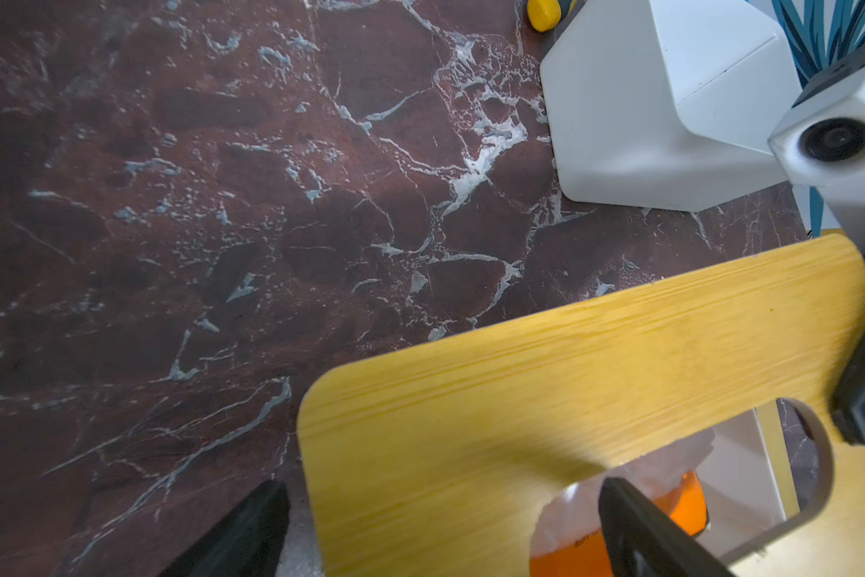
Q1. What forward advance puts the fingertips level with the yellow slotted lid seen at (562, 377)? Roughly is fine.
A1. 14mm

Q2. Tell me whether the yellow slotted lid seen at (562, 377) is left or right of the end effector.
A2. right

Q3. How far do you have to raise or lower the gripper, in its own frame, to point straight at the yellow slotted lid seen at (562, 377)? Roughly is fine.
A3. up 27mm

